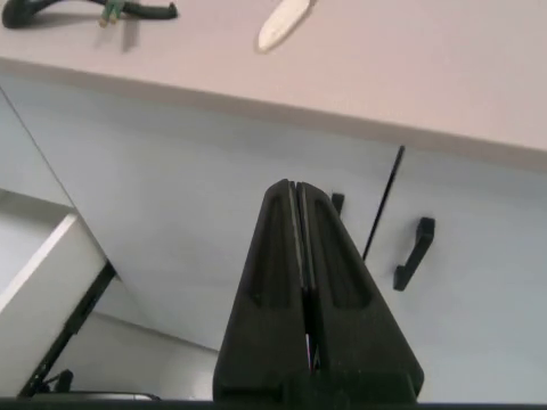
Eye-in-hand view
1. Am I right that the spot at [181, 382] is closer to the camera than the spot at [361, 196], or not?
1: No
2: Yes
1
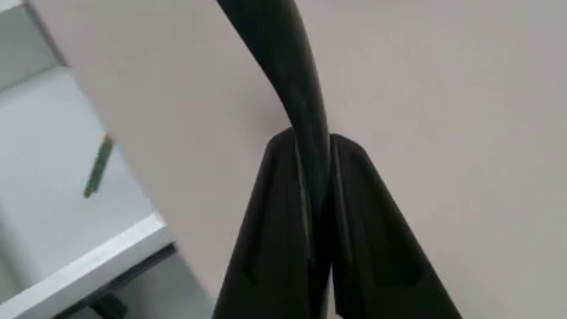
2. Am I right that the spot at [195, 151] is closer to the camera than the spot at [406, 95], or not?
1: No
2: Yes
2
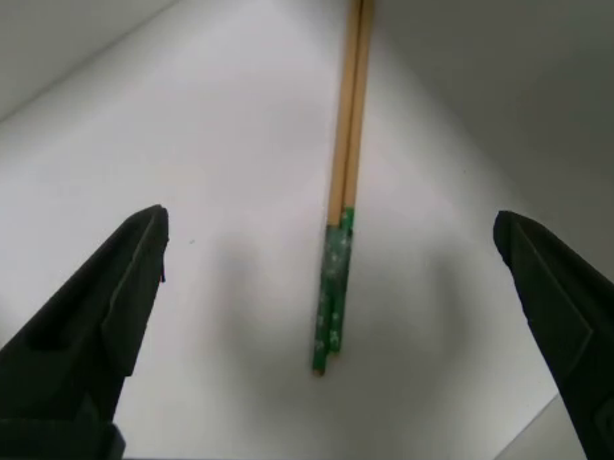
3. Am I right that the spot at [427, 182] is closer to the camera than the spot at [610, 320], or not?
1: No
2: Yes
1
